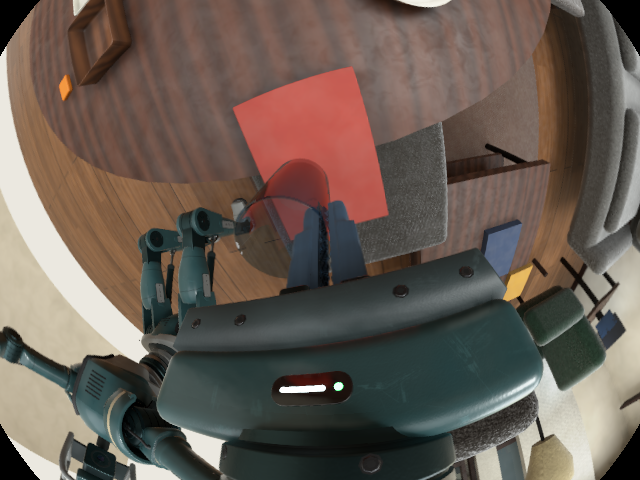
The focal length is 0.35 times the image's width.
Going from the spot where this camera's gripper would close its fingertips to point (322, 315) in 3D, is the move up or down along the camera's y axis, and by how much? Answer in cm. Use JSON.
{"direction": "down", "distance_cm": 3.7}

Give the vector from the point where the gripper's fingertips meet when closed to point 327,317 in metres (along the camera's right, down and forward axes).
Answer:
(-0.003, 0.037, -0.094)

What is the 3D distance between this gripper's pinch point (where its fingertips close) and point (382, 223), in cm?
48.9

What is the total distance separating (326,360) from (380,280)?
0.028 m

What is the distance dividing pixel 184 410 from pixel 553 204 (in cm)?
224.2

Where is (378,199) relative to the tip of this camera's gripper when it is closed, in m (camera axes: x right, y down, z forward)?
(0.080, -0.043, 0.161)

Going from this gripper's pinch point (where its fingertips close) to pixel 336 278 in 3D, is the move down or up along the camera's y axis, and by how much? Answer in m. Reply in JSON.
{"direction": "down", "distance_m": 0.032}

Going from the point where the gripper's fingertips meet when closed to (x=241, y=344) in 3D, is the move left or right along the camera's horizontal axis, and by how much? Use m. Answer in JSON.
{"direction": "left", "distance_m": 0.028}

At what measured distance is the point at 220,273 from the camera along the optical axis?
1457 mm

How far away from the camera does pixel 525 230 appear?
0.708m

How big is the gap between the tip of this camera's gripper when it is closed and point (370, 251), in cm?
53.8

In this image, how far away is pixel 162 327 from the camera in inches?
22.72

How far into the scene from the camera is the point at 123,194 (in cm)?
107.4

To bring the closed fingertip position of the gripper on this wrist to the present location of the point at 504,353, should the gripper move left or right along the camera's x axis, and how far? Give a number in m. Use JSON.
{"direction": "right", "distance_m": 0.035}

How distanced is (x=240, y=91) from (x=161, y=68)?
0.489ft

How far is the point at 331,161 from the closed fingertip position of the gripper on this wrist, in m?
0.157

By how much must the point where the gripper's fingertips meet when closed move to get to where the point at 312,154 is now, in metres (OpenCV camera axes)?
(-0.015, -0.095, 0.124)

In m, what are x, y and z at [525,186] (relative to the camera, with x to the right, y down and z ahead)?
(0.808, -0.210, 0.591)

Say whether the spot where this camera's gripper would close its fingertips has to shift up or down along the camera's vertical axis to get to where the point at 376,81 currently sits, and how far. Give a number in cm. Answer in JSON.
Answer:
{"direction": "up", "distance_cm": 19.4}

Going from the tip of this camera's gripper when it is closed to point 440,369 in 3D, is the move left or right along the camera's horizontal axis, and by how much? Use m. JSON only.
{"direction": "right", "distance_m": 0.020}
